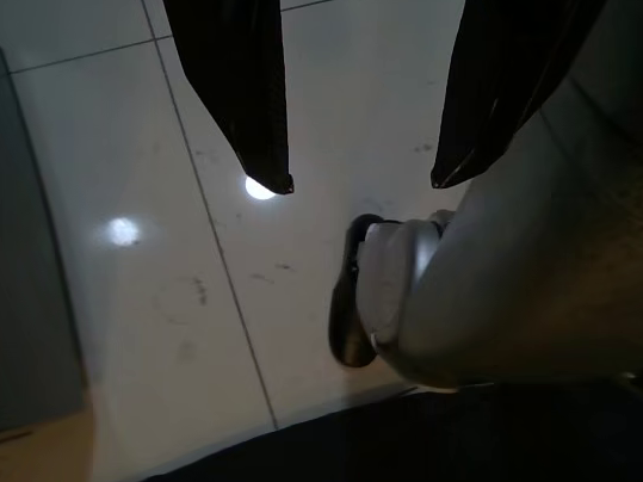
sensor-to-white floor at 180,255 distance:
0.603 metres
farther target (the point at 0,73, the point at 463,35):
the point at 0,73
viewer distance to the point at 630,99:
0.096 metres
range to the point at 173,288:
0.599 metres
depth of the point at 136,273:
0.583 metres
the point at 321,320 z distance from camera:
0.616 metres
